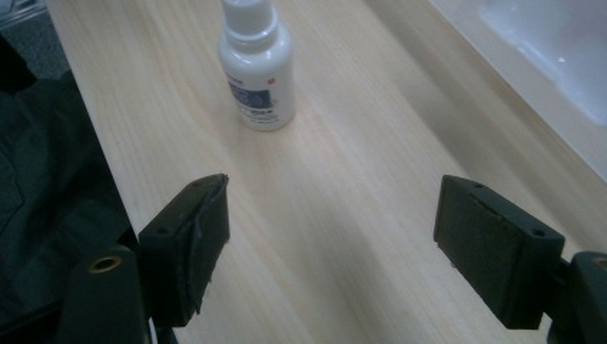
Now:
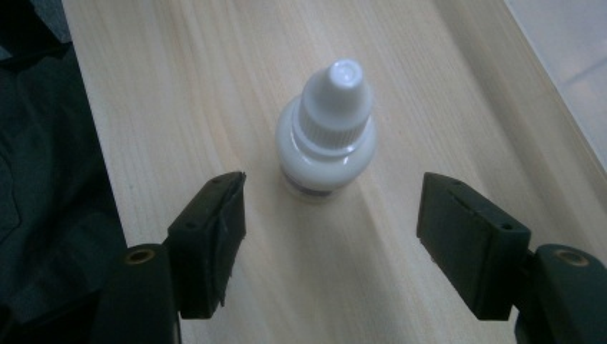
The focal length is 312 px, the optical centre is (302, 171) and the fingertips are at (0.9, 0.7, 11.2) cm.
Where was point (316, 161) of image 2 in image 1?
[245, 52]
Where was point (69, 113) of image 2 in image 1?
[60, 116]
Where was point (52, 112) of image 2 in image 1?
[46, 115]
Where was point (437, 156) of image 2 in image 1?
[364, 83]
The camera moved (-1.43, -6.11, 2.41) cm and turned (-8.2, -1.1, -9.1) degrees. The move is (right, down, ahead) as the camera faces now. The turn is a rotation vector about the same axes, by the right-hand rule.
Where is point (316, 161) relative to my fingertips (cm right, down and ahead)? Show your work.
In image 1: (245, 52)
Lens distortion: small
With the camera's turn undone = (245, 52) rotated by (8.2, 1.1, 9.1) degrees = (272, -10)
Disparity in y = -10 - 161 = -171 px
Pixels from centre = -10 - 171 = -181 px
Depth = (focal length * move down - pixels from centre * move ahead) / disparity = (312 * (-6.11) - (-181) * 2.41) / (-171) = (-1906.32 - (-436.21)) / (-171) = -1470.11 / (-171) = 8.6 cm
Right of the camera = (x - centre x) * depth / focal length = (316 - 302) * 8.6 / 312 = 0.4 cm
Down from the camera = (y - centre y) * depth / focal length = (161 - 171) * 8.6 / 312 = -0.3 cm
From the fingertips = (right, down, depth) - fingertips = (0.4, -0.3, 8.6) - (0.9, 0.7, 11.2) = (-0.5, -1.0, -2.6) cm
Between the fingers? maybe
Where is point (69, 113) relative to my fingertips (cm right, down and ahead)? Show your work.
In image 1: (60, 116)
Lens distortion: small
With the camera's turn undone = (60, 116) rotated by (8.2, 1.1, 9.1) degrees = (74, 31)
Disparity in y = 31 - 113 = -82 px
Pixels from centre = 31 - 171 = -140 px
Depth = (focal length * move down - pixels from centre * move ahead) / disparity = (312 * (-6.11) - (-140) * 2.41) / (-82) = (-1906.32 - (-337.4)) / (-82) = -1568.92 / (-82) = 19.1 cm
Right of the camera = (x - centre x) * depth / focal length = (69 - 302) * 19.1 / 312 = -14.3 cm
Down from the camera = (y - centre y) * depth / focal length = (113 - 171) * 19.1 / 312 = -3.6 cm
From the fingertips = (right, down, depth) - fingertips = (-14.3, -3.6, 19.1) - (0.9, 0.7, 11.2) = (-15.2, -4.3, 7.9) cm
Between the fingers? no
